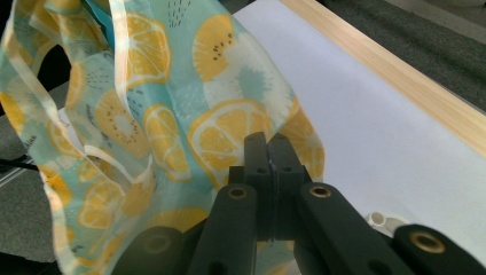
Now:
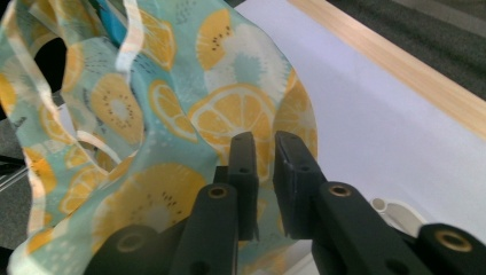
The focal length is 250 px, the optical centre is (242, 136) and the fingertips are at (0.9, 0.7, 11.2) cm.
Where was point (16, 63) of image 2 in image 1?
[20, 83]
